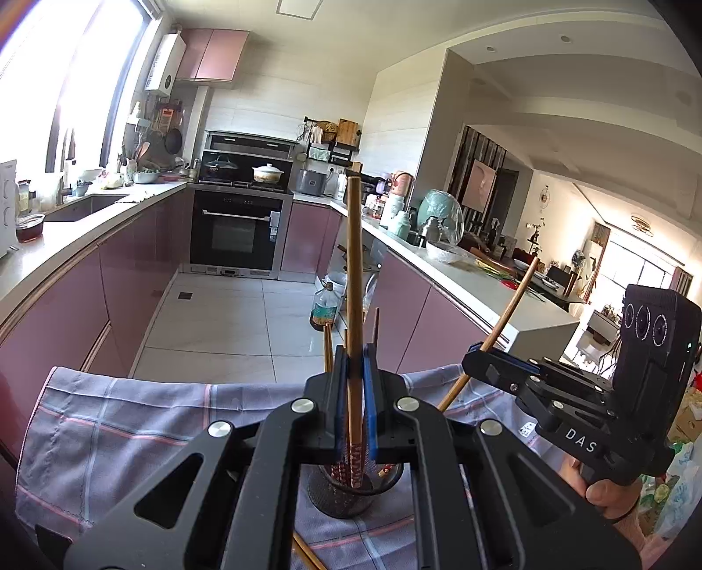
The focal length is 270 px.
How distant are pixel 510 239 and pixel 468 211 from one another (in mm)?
1057

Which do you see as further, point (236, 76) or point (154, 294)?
point (236, 76)

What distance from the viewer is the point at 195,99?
69.13 inches

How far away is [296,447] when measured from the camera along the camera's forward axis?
0.07 metres

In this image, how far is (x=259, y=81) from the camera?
1.94m

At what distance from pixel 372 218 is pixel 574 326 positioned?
1.36 m

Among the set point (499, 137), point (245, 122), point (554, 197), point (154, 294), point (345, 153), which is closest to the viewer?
point (154, 294)

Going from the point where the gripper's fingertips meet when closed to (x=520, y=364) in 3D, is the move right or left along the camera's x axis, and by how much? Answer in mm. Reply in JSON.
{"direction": "right", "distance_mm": 112}

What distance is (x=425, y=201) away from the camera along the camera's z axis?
1.64 metres

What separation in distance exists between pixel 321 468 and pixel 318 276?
2.28 metres

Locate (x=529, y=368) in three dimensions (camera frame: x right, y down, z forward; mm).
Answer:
(118, 57, 146)

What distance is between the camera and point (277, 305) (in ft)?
6.57

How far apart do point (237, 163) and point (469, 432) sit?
2541 millimetres

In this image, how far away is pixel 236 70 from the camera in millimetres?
1657

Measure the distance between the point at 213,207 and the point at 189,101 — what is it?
119.2 cm

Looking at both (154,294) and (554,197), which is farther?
(554,197)

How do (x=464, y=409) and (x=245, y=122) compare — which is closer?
(x=464, y=409)

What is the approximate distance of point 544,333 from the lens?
71.7cm

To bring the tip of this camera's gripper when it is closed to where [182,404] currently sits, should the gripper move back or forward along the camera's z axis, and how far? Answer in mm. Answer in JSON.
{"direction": "forward", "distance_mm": 162}

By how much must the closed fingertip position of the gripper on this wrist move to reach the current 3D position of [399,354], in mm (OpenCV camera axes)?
(210, 286, 1059)

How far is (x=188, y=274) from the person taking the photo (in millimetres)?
2025

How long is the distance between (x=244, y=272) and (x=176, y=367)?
1.22m

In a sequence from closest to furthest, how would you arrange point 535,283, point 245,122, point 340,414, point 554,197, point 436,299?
point 340,414, point 436,299, point 535,283, point 245,122, point 554,197

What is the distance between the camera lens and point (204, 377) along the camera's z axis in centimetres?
117.0

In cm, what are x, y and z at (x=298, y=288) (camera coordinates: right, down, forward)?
(-47.8, 4.2, 233.4)

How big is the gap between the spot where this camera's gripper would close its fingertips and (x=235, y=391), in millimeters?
307

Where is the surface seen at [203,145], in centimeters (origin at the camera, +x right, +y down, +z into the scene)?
(-140.6, -130.5, 201.4)
